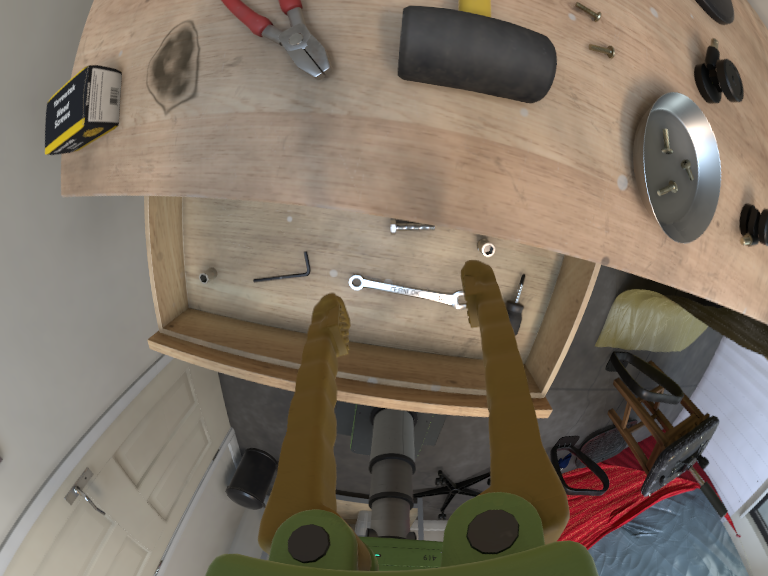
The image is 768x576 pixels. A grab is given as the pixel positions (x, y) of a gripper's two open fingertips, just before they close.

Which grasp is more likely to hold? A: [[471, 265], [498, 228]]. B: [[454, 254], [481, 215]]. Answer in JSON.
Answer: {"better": "A", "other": "misses"}

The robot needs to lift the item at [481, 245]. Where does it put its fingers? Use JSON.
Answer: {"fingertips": [[474, 256], [492, 235]]}

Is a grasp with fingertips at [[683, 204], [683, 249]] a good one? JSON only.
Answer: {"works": true}

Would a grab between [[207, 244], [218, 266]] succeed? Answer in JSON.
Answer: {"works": false, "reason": "slips"}

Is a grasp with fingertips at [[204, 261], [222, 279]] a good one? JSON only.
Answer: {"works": true}

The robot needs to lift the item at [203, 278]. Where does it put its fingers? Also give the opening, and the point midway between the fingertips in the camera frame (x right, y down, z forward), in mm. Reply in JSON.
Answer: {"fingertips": [[205, 262], [217, 284]], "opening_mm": 40, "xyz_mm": [-273, -23, 412]}

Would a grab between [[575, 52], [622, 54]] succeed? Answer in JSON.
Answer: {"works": true}

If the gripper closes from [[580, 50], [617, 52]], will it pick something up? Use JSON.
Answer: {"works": true}

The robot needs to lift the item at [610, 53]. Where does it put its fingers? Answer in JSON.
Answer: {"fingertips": [[571, 42], [625, 59]]}

